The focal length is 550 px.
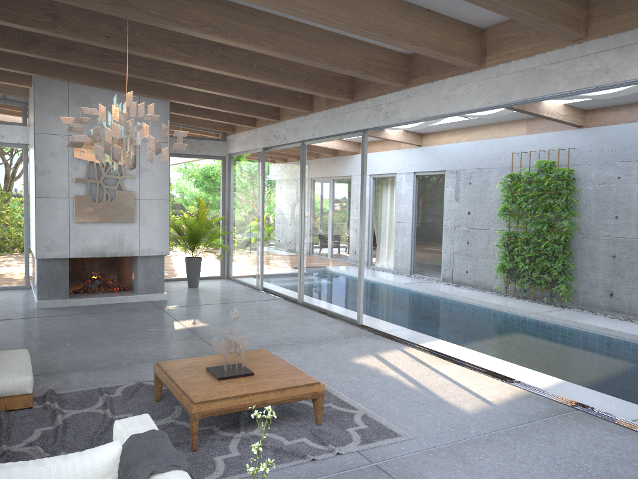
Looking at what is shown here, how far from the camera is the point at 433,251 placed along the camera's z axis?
41.7 ft

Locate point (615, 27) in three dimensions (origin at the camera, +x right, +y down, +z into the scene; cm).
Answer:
(234, -167, 436)

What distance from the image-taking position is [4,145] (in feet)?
32.7

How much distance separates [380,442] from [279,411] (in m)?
0.95

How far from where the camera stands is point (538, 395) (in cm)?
511

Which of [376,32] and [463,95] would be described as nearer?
[376,32]

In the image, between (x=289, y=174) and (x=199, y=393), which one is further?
(x=289, y=174)

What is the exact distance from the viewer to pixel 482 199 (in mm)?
11300

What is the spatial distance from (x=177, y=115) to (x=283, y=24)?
18.8ft

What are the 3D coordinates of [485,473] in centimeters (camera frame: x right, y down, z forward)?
(109, 152, 360)

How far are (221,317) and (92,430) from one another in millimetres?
4076

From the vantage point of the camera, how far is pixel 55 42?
6811mm

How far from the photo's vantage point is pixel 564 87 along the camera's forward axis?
15.7 feet

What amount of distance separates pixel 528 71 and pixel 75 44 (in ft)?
17.6

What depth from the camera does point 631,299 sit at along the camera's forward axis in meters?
8.64

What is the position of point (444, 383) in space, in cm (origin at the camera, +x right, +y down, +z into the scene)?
(123, 140, 539)

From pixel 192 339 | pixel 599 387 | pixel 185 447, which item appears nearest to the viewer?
pixel 185 447

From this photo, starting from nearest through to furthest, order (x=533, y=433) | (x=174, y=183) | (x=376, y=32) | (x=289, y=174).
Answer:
(x=533, y=433), (x=376, y=32), (x=289, y=174), (x=174, y=183)

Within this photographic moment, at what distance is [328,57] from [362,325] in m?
3.70

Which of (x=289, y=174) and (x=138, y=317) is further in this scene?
(x=289, y=174)

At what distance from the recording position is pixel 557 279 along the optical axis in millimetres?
9596

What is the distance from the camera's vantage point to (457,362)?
609 cm

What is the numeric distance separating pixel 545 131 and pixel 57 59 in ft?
26.5
